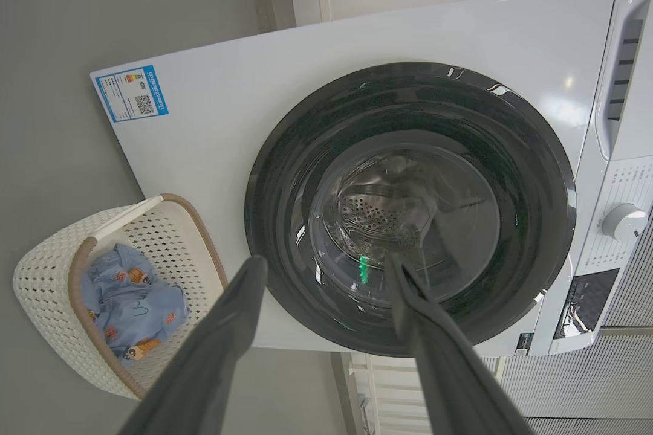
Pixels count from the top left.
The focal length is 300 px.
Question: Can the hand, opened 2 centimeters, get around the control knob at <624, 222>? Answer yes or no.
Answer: no

